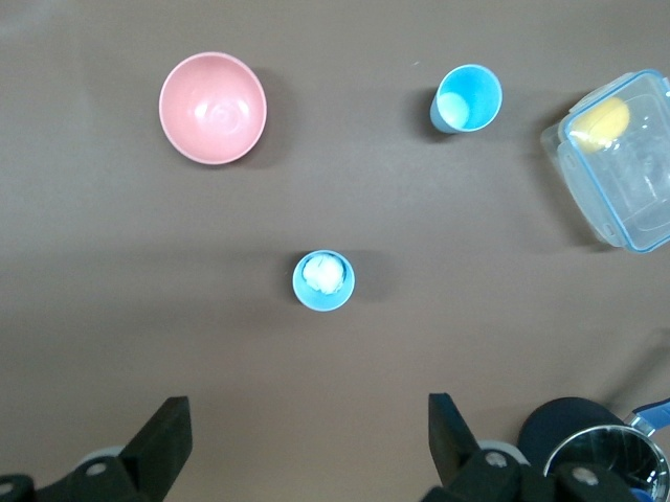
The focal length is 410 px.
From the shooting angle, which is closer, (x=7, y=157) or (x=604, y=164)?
(x=604, y=164)

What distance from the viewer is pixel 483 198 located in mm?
570

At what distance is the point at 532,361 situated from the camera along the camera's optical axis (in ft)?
1.976

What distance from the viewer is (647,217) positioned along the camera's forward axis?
0.528m

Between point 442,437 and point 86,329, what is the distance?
61.8 centimetres

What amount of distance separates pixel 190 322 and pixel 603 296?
608 mm

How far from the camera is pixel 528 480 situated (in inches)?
3.98

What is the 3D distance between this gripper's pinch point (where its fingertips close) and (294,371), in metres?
0.459

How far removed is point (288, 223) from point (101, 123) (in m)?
0.292

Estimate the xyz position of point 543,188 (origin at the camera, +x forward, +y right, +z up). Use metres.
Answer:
(0.569, 0.291, 0.090)

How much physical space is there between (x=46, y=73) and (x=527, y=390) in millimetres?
821

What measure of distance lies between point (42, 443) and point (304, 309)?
1.500 ft

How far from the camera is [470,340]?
0.598m

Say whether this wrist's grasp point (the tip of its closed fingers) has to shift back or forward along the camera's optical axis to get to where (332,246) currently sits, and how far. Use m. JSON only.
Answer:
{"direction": "forward", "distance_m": 0.416}

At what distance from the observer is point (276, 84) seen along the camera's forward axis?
549mm

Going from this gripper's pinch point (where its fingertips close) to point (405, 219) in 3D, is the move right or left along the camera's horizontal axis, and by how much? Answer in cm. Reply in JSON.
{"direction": "right", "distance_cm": 10.7}

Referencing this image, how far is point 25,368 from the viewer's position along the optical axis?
60.0 centimetres

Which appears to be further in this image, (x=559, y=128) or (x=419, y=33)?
(x=419, y=33)

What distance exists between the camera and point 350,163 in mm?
564

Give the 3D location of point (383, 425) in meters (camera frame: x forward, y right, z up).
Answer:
(0.615, 0.070, -0.263)

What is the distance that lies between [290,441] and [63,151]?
1.755ft

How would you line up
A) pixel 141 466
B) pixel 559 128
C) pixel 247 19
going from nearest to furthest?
pixel 141 466 → pixel 559 128 → pixel 247 19

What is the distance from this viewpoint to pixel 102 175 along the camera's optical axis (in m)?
0.563

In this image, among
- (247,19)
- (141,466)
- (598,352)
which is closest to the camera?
(141,466)

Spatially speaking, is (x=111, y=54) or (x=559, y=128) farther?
(x=111, y=54)

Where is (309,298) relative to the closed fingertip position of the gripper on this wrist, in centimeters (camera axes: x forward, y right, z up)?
(39.3, -2.8, -0.3)

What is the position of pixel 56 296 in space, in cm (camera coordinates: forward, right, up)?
(58.6, -41.1, -6.4)
